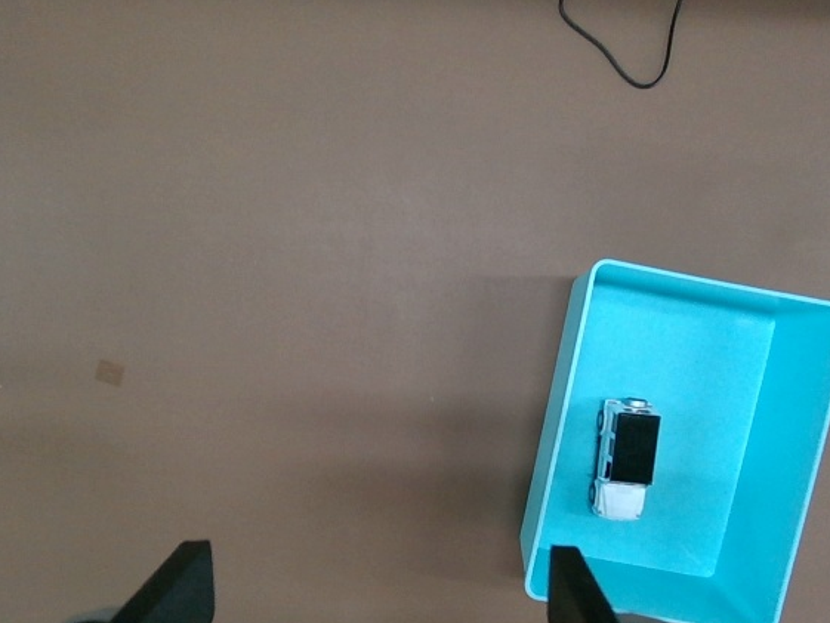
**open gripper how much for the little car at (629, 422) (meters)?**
0.055 m

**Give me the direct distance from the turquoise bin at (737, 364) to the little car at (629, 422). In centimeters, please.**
14.5 cm

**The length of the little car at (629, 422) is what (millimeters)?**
120 mm

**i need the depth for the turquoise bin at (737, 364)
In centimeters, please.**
59.1 cm

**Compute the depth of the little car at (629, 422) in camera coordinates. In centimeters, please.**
55.1 cm

